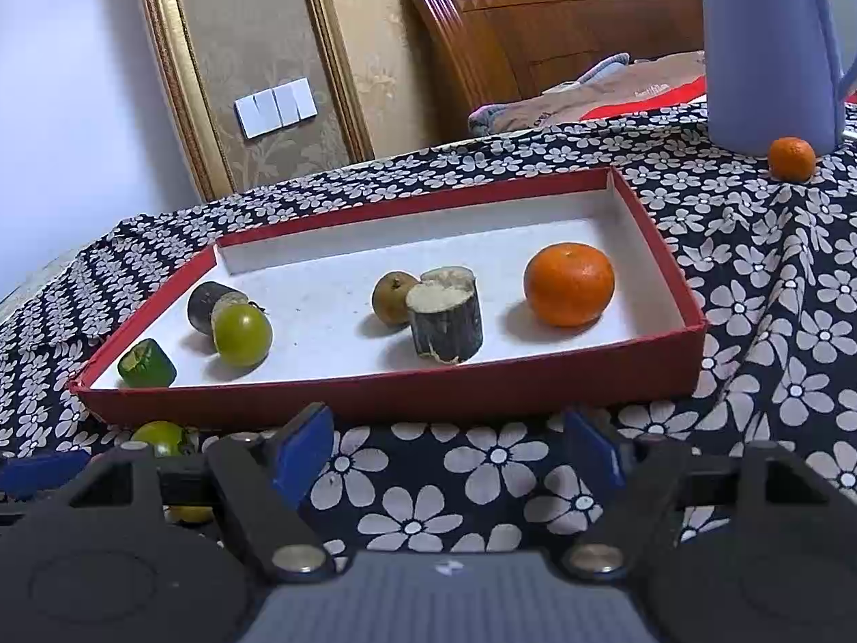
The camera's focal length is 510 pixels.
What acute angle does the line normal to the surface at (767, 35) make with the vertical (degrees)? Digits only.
83

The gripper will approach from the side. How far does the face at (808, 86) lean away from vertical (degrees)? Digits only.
8

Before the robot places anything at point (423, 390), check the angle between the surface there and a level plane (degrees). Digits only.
86

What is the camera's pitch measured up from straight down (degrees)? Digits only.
59

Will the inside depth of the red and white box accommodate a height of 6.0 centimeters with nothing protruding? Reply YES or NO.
NO

